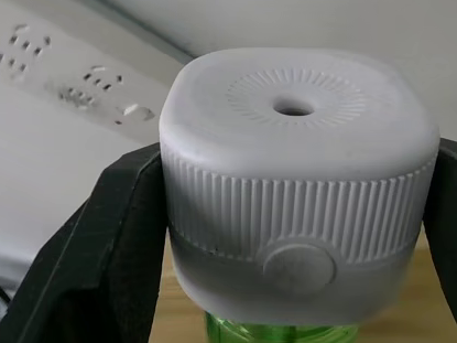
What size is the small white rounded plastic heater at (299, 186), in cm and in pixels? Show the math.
Real span ≈ 6.6 cm
Endpoints: (299, 50), (299, 324)
Span in the image = 324 - 50 = 274 px
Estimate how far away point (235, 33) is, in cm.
23.7
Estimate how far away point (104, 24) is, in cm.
21.8
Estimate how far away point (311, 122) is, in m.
0.083
